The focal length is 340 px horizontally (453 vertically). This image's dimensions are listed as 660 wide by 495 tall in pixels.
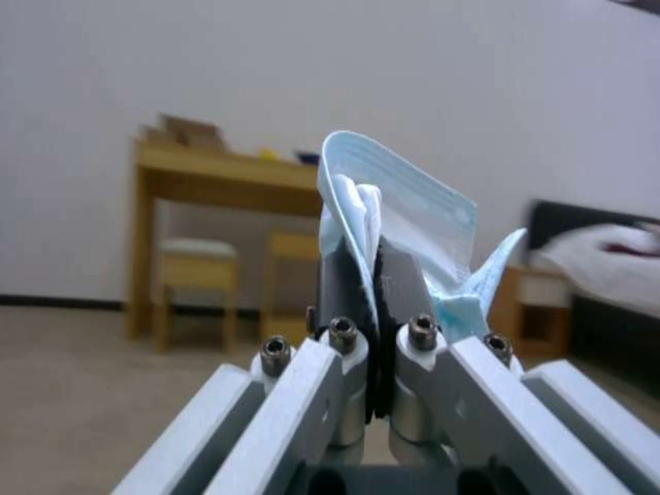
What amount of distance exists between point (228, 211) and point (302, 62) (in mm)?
845

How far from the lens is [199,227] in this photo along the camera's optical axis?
6.804 ft

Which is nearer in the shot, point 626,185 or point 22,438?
point 22,438

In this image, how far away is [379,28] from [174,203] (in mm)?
1556

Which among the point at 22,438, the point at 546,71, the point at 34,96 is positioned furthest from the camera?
the point at 546,71

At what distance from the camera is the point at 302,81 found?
213.4cm

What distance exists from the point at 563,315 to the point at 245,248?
1.997 meters

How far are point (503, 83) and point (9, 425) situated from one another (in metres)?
2.860

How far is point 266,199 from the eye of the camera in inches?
77.28

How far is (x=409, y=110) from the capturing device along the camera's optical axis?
7.409ft

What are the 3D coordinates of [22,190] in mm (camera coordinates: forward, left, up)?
(1914, 1783, 246)

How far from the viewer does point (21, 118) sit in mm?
1895

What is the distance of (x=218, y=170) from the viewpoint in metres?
1.708

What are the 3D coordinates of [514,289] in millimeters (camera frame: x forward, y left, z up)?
(2096, -1145, -201)

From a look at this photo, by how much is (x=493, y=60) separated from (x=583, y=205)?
1079 mm

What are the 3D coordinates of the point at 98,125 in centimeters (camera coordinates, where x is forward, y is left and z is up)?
(196.2, 137.8, 53.9)

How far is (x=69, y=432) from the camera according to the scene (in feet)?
3.303

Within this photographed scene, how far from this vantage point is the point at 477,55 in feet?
7.557

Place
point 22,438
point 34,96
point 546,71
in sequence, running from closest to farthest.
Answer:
point 22,438, point 34,96, point 546,71

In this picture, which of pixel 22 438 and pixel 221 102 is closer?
pixel 22 438

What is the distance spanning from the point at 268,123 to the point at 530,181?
1888mm

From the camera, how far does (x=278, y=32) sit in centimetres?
208.7

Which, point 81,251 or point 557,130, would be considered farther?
point 557,130
